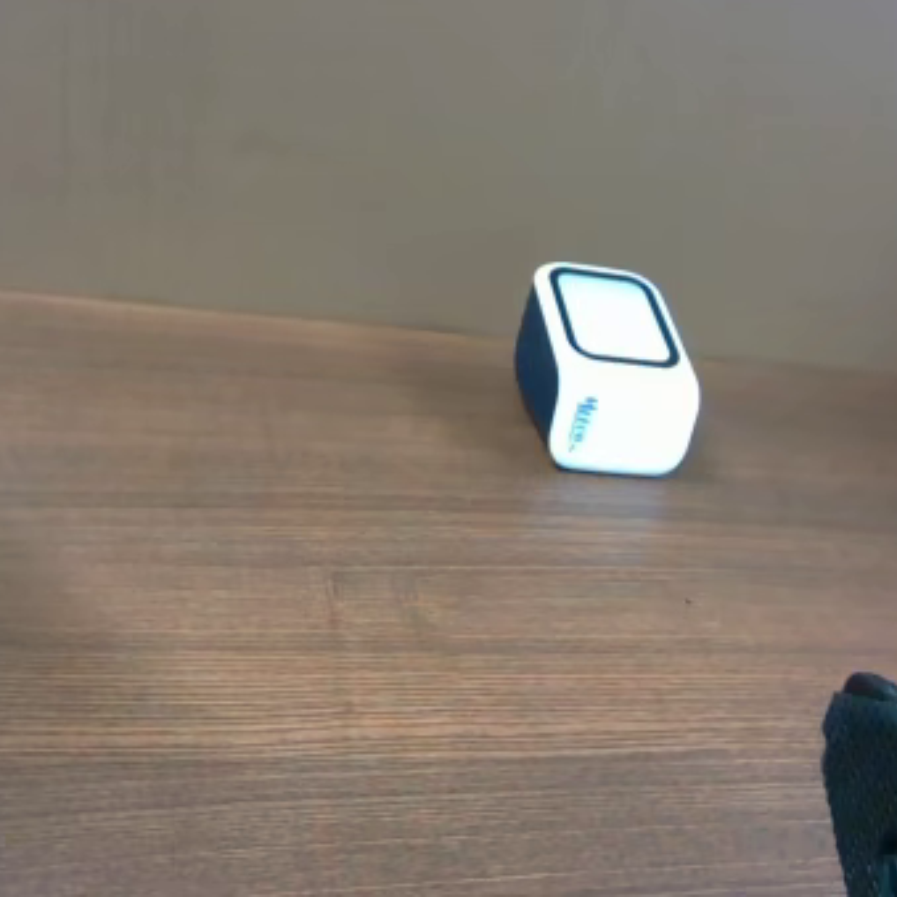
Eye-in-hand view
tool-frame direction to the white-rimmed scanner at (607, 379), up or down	down
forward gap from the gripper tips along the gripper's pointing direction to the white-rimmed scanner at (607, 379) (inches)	14.8
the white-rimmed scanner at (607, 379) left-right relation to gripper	right
